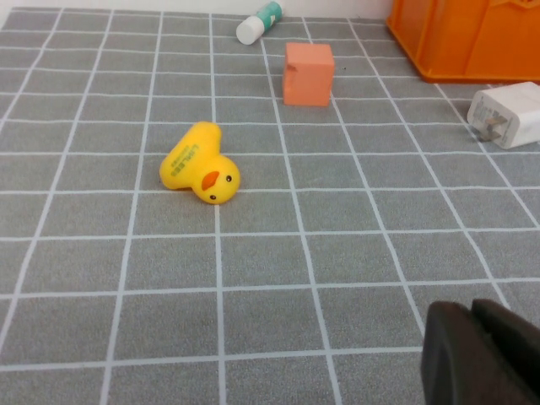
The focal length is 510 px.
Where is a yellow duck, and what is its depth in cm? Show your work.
Position in the image: (196, 166)
Endpoints: (177, 144), (236, 192)
Span in the image = sqrt((236 - 177)^2 + (192 - 144)^2) = 76 px
Physical span ≈ 4.4 cm
Depth = focal length * physical span / span in the image = 510 * 4.4 / 76 = 29.5 cm
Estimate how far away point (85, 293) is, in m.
0.257
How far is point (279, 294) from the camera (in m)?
0.265
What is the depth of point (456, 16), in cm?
42.5
